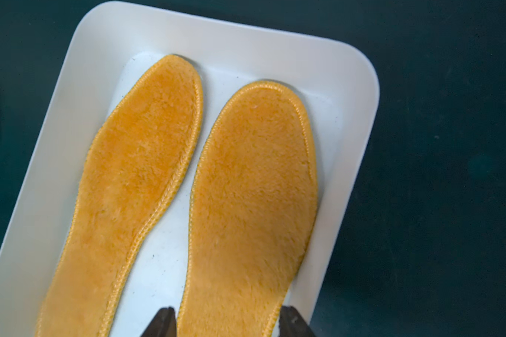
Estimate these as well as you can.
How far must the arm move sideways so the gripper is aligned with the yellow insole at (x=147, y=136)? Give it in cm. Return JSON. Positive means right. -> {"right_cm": -5.4}
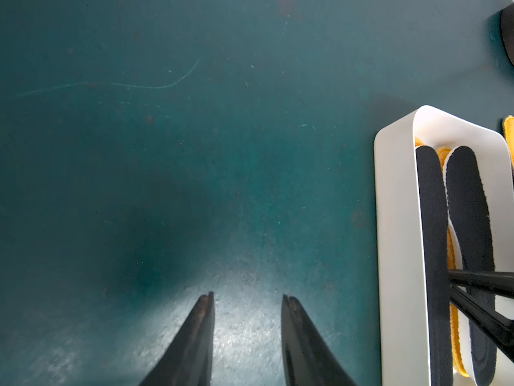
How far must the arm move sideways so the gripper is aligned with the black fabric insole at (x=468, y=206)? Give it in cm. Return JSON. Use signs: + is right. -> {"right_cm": 22.6}
